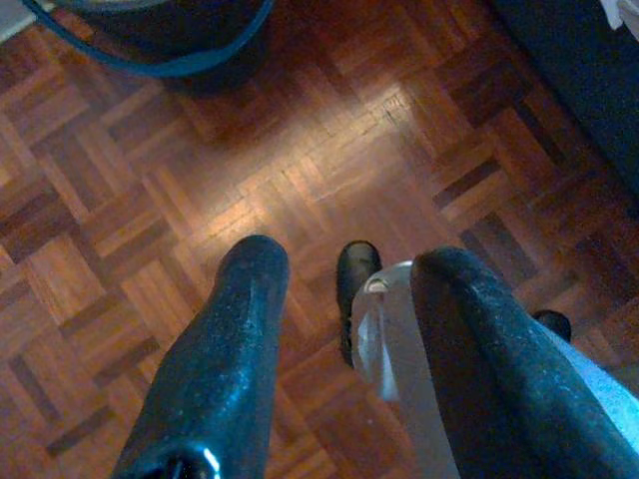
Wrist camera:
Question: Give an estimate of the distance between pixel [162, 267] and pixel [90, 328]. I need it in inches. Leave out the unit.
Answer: 6.1

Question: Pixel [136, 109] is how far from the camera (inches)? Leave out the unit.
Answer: 26.2

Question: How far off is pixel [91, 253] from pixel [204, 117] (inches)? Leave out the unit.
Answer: 11.5

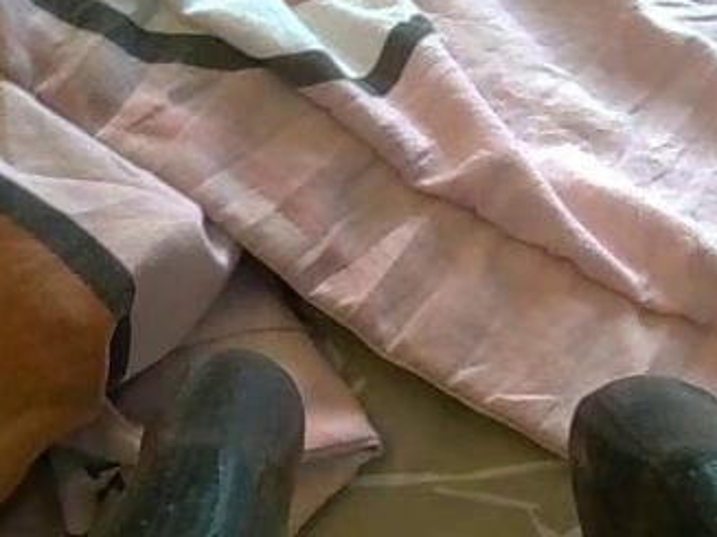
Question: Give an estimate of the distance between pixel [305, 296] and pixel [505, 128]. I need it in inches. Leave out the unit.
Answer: 3.7

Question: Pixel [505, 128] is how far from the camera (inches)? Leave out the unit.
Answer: 11.8

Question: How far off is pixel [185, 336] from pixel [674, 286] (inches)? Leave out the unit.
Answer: 5.6

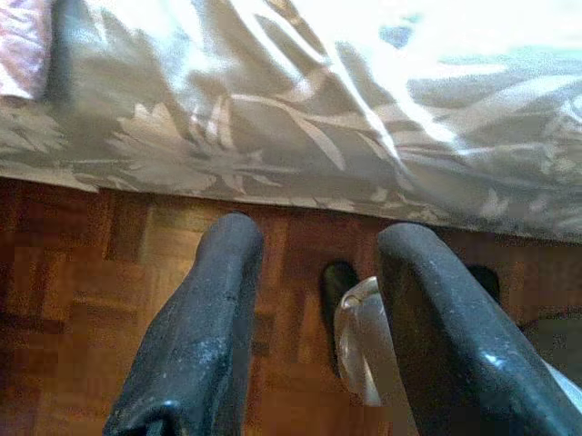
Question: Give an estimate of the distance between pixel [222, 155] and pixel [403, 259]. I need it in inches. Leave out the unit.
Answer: 8.9

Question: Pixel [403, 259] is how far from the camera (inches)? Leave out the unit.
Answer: 3.3

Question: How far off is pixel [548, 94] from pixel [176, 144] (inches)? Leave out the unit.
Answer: 10.1

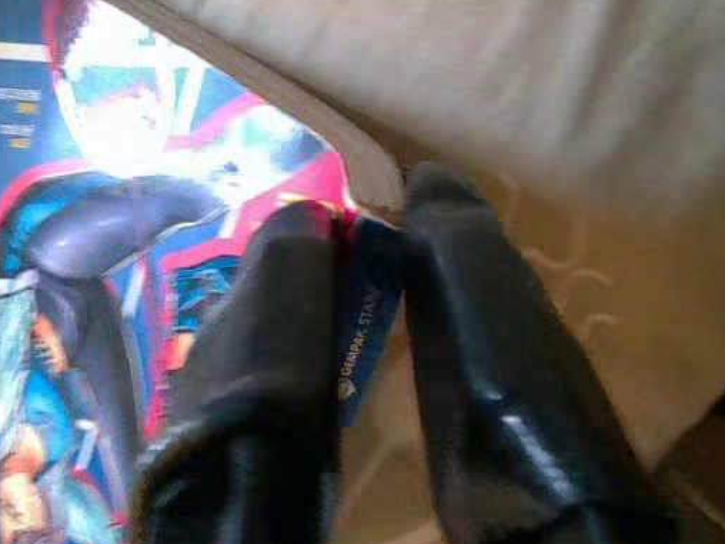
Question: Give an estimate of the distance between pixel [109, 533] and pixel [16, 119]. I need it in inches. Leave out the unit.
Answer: 5.2

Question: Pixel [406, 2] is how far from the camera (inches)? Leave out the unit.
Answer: 4.9

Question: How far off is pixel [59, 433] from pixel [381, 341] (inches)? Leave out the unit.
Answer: 5.5

